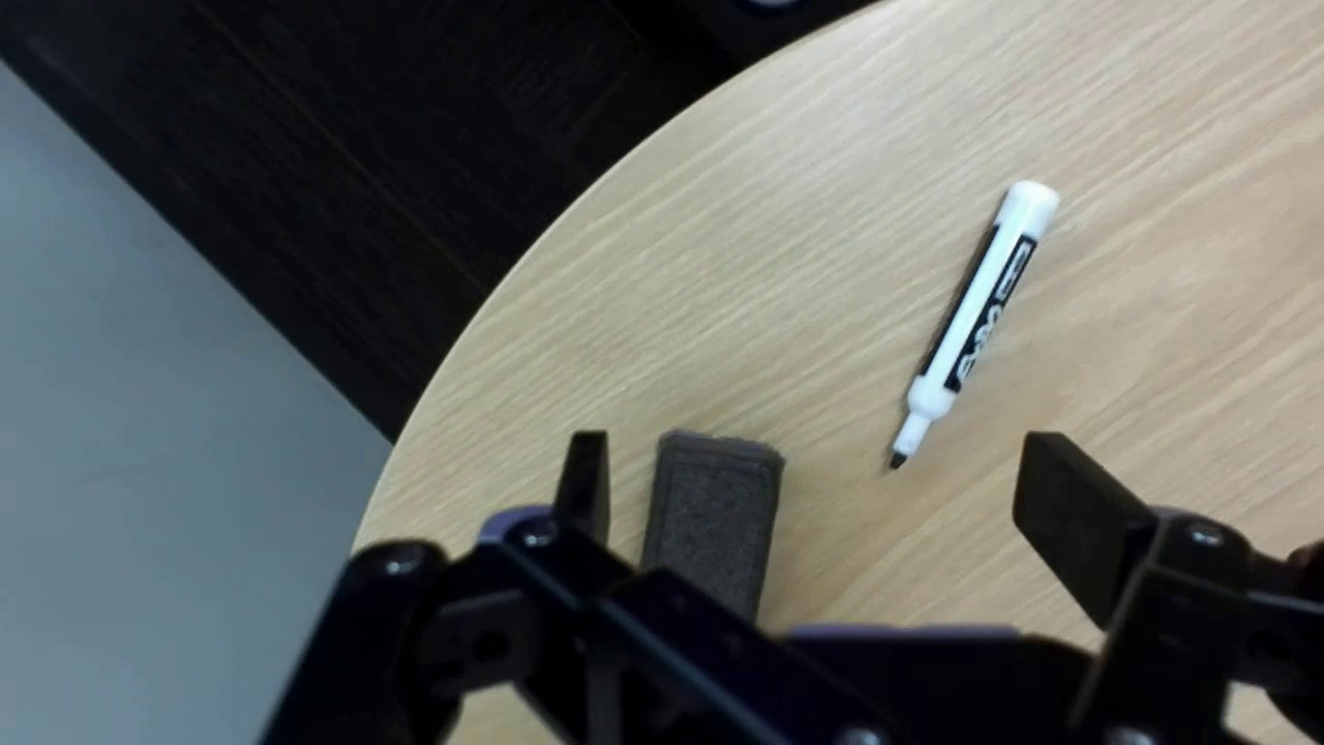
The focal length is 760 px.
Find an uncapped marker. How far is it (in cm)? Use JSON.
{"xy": [974, 310], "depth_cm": 28.7}
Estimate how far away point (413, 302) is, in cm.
106.2
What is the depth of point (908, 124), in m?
0.297
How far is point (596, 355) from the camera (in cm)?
31.4
